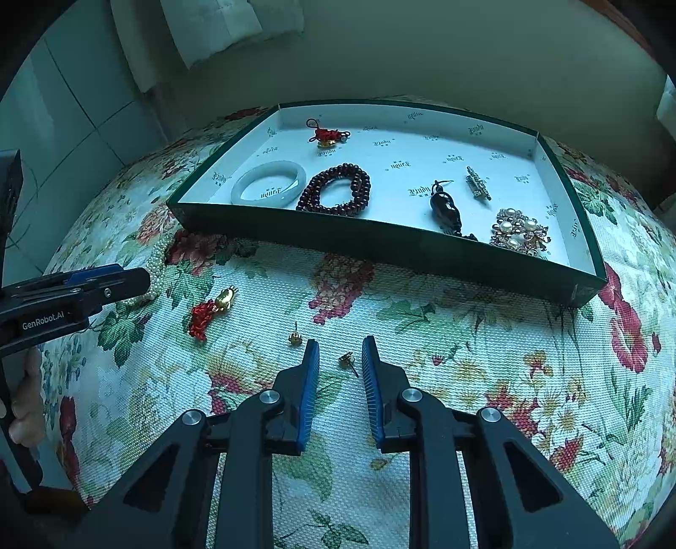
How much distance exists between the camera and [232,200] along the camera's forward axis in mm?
205

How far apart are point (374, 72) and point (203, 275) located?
0.47m

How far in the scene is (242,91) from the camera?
44.6 centimetres

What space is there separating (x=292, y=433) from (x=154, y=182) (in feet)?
1.31

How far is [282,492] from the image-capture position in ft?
0.31

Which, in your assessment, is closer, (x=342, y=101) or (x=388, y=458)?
(x=388, y=458)

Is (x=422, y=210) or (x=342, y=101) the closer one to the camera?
(x=422, y=210)

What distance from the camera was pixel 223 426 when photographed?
0.223 ft

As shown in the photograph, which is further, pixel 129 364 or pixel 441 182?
pixel 441 182

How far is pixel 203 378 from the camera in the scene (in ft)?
0.43

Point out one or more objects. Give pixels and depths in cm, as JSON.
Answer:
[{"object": "pearl brooch", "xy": [518, 230], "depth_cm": 14.7}, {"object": "dark green tray", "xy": [338, 237], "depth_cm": 15.0}, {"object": "dark pendant", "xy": [444, 207], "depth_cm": 16.2}]

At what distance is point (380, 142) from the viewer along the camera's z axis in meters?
0.24

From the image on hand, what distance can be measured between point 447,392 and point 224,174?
27.1cm

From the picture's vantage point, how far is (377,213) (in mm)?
182

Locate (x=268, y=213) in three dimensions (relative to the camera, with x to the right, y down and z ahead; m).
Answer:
(-0.044, -0.042, 0.149)

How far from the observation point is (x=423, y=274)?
0.15m

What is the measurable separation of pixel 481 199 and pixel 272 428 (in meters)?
0.21

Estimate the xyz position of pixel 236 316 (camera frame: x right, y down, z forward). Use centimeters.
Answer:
(-6.4, 2.1, 15.1)
